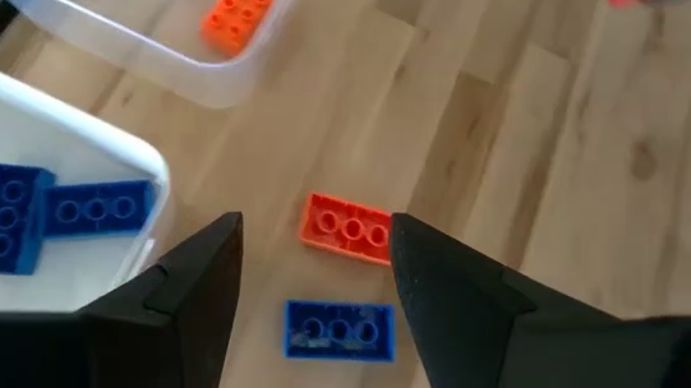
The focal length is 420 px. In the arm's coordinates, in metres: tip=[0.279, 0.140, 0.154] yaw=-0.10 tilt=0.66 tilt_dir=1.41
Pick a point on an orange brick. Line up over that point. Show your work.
Orange brick: at (349, 226)
Where the gripper would land: (289, 269)
Offset right in the picture ≈ 0.038 m
Offset up in the picture ≈ 0.026 m
Picture right, in the arm's axes = (cos(yaw), sin(yaw)) = (cos(-0.10), sin(-0.10)) = (0.995, -0.100)
Picture up, in the arm's axes = (-sin(yaw), cos(yaw)) = (0.100, 0.995)
Move = offset right · picture right + offset up · picture up = 0.038 · (0.995, -0.100) + 0.026 · (0.100, 0.995) = (0.040, 0.022) m
Goal = tip + move = (0.279, 0.140) + (0.040, 0.022) = (0.319, 0.162) m
Length of the move = √(0.040² + 0.022²) = 0.046 m
Lined up already (within 0.02 m)? 0.046 ≥ 0.02, so no
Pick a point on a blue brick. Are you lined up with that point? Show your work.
Blue brick: at (339, 329)
Where the gripper would land: (289, 269)
Offset right in the picture ≈ 0.029 m
Offset up in the picture ≈ -0.036 m
Picture right, in the arm's axes = (cos(yaw), sin(yaw)) = (cos(-0.10), sin(-0.10)) = (0.995, -0.100)
Picture up, in the arm's axes = (-sin(yaw), cos(yaw)) = (0.100, 0.995)
Move = offset right · picture right + offset up · picture up = 0.029 · (0.995, -0.100) + (-0.036) · (0.100, 0.995) = (0.025, -0.039) m
Goal = tip + move = (0.279, 0.140) + (0.025, -0.039) = (0.304, 0.101) m
Length of the move = √(0.025² + (-0.039)²) = 0.046 m
Lined up (within 0.02 m)? 0.046 ≥ 0.02, so no
